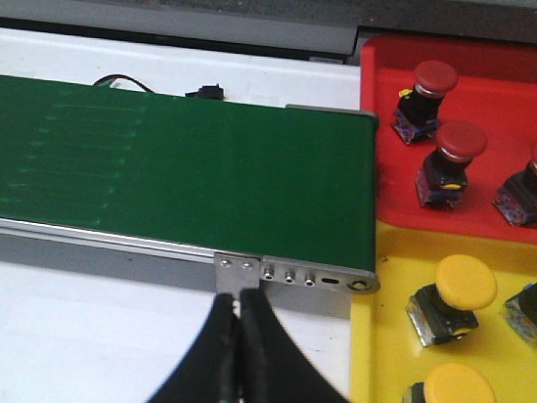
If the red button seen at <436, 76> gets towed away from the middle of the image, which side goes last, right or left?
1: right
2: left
2
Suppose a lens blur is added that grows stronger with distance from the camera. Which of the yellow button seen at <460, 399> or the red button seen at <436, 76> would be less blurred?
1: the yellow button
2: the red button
1
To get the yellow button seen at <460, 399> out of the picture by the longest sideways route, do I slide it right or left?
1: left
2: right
1
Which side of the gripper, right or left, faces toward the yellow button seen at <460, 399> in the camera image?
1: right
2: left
1
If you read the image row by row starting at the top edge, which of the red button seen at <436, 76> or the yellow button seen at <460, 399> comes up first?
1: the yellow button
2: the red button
2
